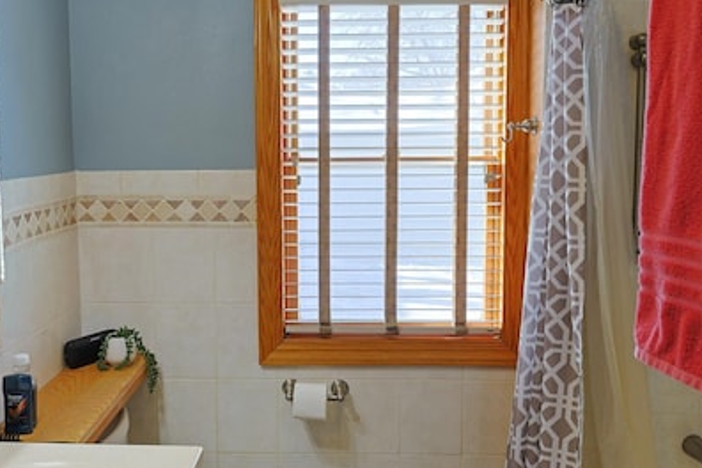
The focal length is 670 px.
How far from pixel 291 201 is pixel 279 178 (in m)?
0.10

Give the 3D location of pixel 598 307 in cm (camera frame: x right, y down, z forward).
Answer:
(66, 19, 184)

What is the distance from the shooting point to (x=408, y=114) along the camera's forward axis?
2.17 meters

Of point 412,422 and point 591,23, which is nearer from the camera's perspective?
point 591,23

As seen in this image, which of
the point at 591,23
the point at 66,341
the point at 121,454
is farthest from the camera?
the point at 66,341

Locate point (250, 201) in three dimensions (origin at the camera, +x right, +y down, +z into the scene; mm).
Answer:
(-330, -109, 2184)

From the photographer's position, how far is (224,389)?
226 centimetres

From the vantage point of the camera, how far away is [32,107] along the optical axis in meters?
1.83

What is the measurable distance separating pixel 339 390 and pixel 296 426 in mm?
202

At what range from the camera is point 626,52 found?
189 centimetres

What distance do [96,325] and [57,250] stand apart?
336 millimetres

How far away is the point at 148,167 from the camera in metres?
2.17

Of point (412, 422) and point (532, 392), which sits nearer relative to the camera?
point (532, 392)

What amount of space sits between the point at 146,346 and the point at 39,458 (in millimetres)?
902

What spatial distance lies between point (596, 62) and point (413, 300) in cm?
94

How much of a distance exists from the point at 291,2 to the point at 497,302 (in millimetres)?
1184

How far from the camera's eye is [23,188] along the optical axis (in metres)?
1.77

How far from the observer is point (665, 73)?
3.40ft

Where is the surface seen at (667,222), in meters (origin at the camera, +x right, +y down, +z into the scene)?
(0.47, -0.02, 1.03)

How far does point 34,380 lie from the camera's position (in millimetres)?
1696

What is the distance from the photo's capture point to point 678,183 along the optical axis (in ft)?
3.31

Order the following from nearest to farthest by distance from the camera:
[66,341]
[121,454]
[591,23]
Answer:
[121,454], [591,23], [66,341]

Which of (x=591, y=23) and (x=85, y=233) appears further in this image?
(x=85, y=233)
